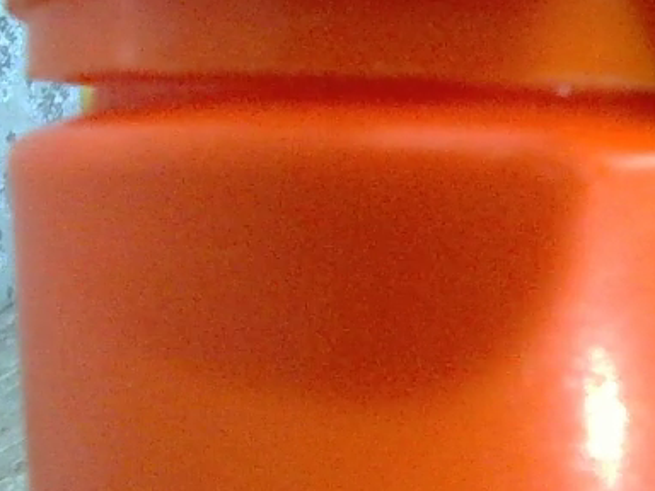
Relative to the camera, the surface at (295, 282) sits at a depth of 44 mm.
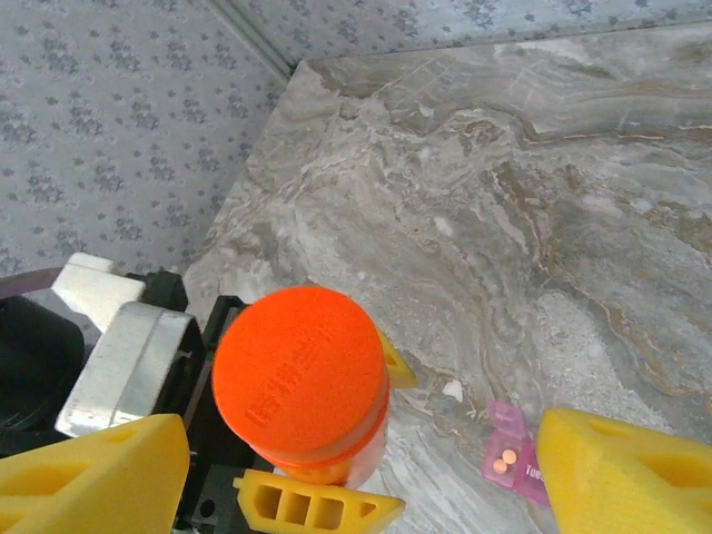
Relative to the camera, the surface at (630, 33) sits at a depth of 449 mm.
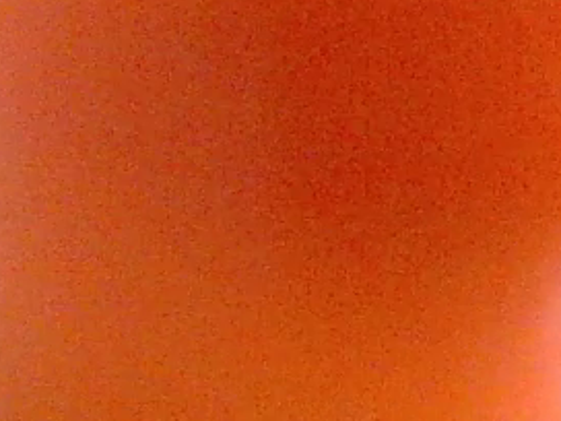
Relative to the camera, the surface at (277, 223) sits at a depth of 43 mm.
